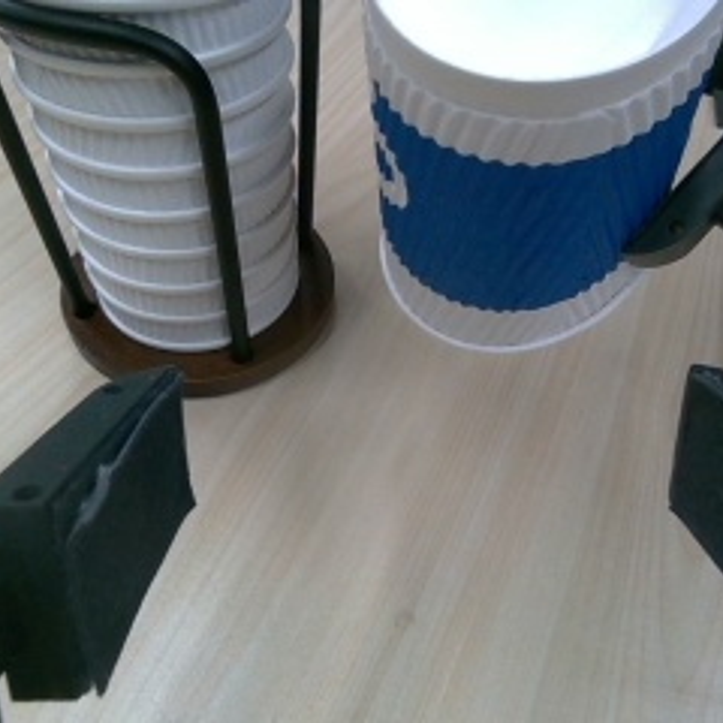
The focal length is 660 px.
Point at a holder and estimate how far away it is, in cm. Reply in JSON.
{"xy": [224, 369], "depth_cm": 23.6}
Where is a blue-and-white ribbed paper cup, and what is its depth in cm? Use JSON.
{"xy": [537, 91], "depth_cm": 10.1}
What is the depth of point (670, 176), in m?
0.132
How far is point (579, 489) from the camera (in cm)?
23.0
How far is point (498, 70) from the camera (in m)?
0.102
